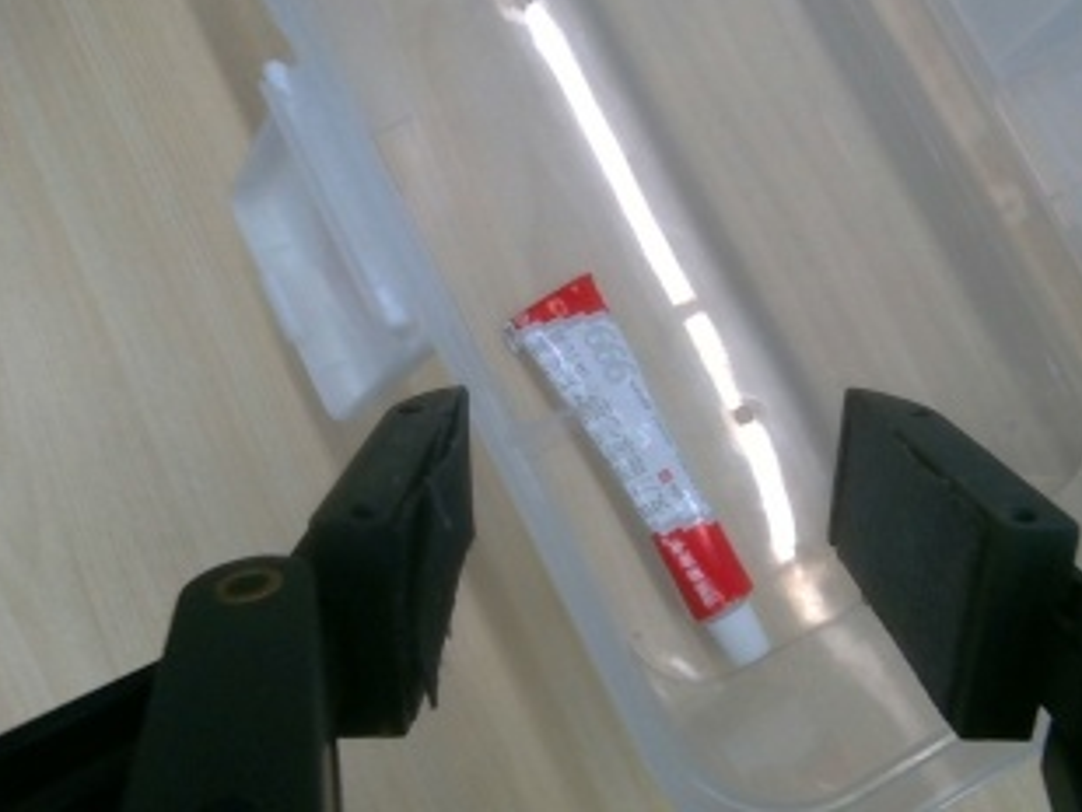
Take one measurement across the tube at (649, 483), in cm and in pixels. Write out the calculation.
True size ≈ 13.2 cm
Edges: (546, 298), (748, 662)
Apparent size = √((748 - 546)² + (662 - 298)²) = 416 px
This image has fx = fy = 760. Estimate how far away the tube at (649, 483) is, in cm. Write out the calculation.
Depth = focal length · true size / apparent size = 760 · 13.2 / 416 = 24.1 cm
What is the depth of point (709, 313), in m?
0.255
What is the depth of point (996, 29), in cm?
27.0
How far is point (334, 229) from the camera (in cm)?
15.1
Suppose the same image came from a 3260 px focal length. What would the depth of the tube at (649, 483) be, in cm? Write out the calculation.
Depth = focal length · true size / apparent size = 3260 · 13.2 / 416 = 103.4 cm
